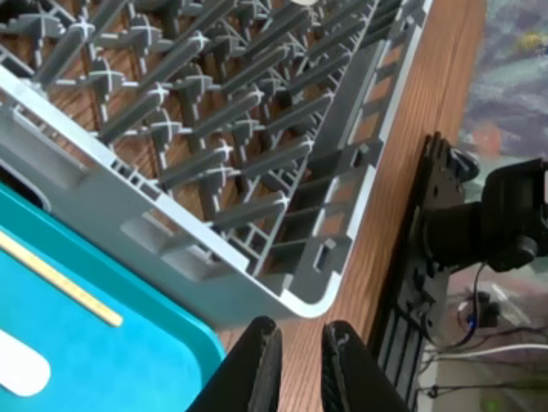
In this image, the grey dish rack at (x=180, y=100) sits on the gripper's left.
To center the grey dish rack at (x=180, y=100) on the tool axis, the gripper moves 9.7 centimetres left and 5.9 centimetres down.
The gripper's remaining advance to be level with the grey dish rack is 30.9 centimetres.
